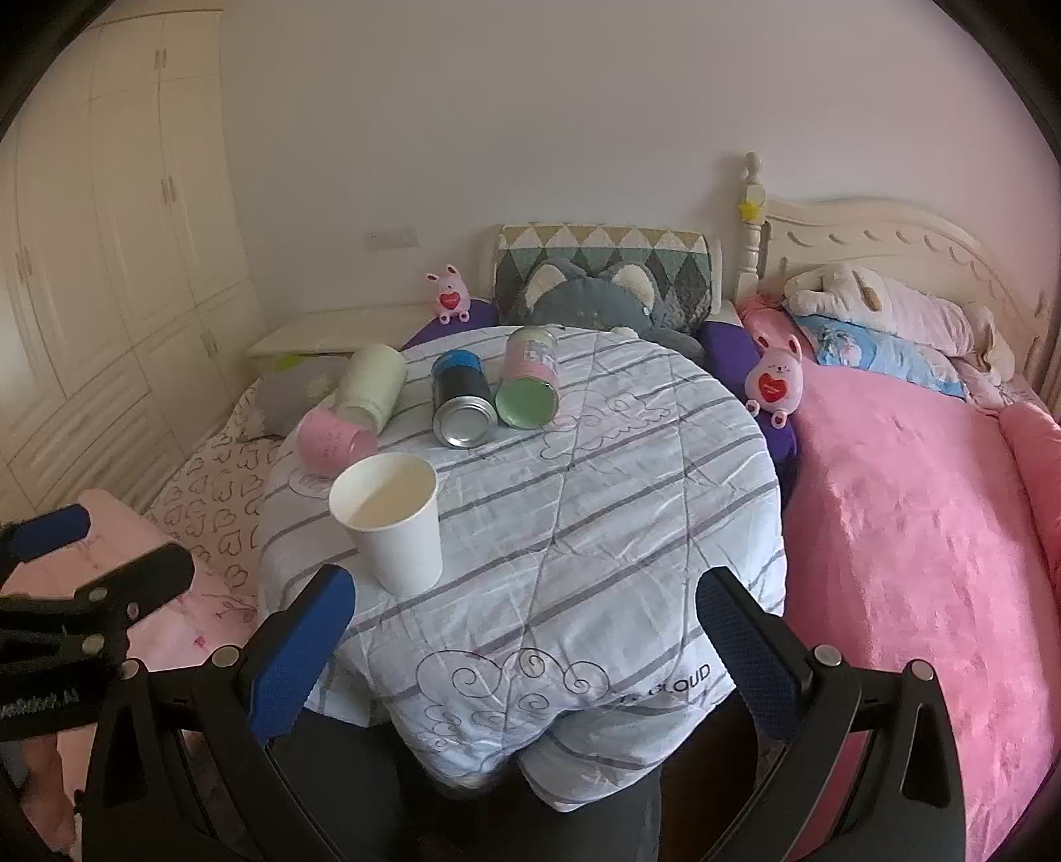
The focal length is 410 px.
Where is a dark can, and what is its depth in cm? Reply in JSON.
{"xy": [465, 417], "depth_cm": 39.4}
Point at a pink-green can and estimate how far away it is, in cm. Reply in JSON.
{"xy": [528, 399], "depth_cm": 41.7}
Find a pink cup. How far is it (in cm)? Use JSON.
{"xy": [329, 444], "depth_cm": 35.7}
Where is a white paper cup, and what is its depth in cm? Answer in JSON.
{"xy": [384, 498], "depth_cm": 27.6}
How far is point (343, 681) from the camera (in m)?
0.334
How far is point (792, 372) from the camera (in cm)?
60.8
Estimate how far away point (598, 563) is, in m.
0.291
